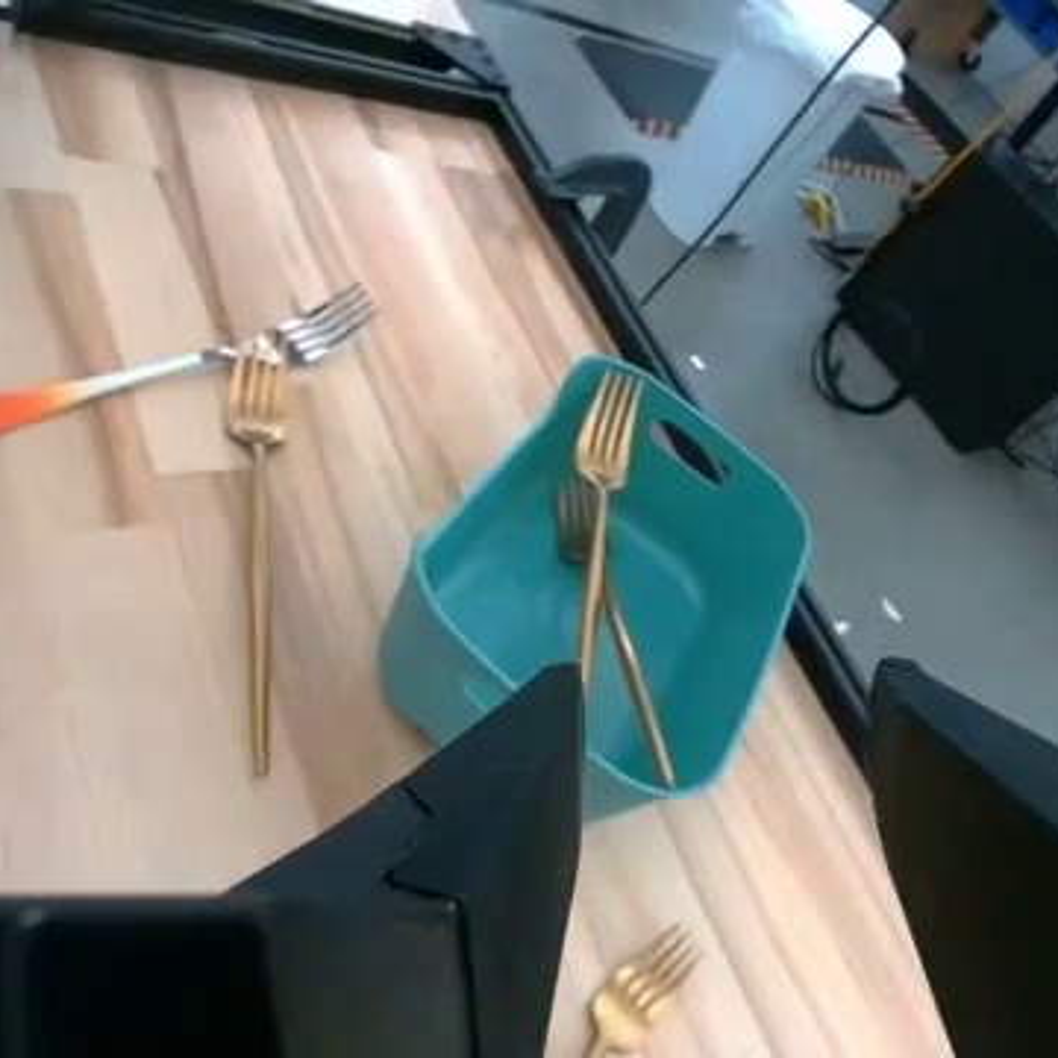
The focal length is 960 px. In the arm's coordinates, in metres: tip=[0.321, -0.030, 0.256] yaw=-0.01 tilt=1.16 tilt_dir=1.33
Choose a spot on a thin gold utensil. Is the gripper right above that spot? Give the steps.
Thin gold utensil: pixel (630, 1003)
Spot straight below the gripper: below the image
Offset right in the image ≈ 0.124 m
Offset up in the image ≈ 0.054 m
Image right, in the arm's axes = (cos(yaw), sin(yaw)) = (cos(-0.01), sin(-0.01)) = (1.000, -0.010)
Image up, in the arm's axes = (-sin(yaw), cos(yaw)) = (0.010, 1.000)
Move = offset right × image right + offset up × image up = 0.124 × (1.000, -0.010) + 0.054 × (0.010, 1.000) = (0.125, 0.053) m
New position = tip + move = (0.321, -0.030) + (0.125, 0.053) = (0.446, 0.023) m
Distance to move = √(0.125² + 0.053²) = 0.136 m
Lined up (within 0.02 m)? 0.136 ≥ 0.02, so no
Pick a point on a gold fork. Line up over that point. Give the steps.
Gold fork: pixel (257, 380)
Spot straight below the gripper: below the image
Offset right in the image ≈ -0.085 m
Offset up in the image ≈ 0.301 m
Image right, in the arm's axes = (cos(yaw), sin(yaw)) = (cos(-0.01), sin(-0.01)) = (1.000, -0.010)
Image up, in the arm's axes = (-sin(yaw), cos(yaw)) = (0.010, 1.000)
Move = offset right × image right + offset up × image up = -0.085 × (1.000, -0.010) + 0.301 × (0.010, 1.000) = (-0.082, 0.302) m
New position = tip + move = (0.321, -0.030) + (-0.082, 0.302) = (0.239, 0.272) m
Distance to move = √((-0.082)² + 0.302²) = 0.313 m
Lined up before the move (within 0.02 m)? 0.313 ≥ 0.02, so no
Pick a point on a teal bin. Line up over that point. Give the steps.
Teal bin: pixel (706, 530)
Spot straight below the gripper: below the image
Offset right in the image ≈ 0.147 m
Offset up in the image ≈ 0.281 m
Image right, in the arm's axes = (cos(yaw), sin(yaw)) = (cos(-0.01), sin(-0.01)) = (1.000, -0.010)
Image up, in the arm's axes = (-sin(yaw), cos(yaw)) = (0.010, 1.000)
Move = offset right × image right + offset up × image up = 0.147 × (1.000, -0.010) + 0.281 × (0.010, 1.000) = (0.150, 0.280) m
New position = tip + move = (0.321, -0.030) + (0.150, 0.280) = (0.471, 0.250) m
Distance to move = √(0.150² + 0.280²) = 0.318 m
Lined up before the move (within 0.02 m)? 0.318 ≥ 0.02, so no
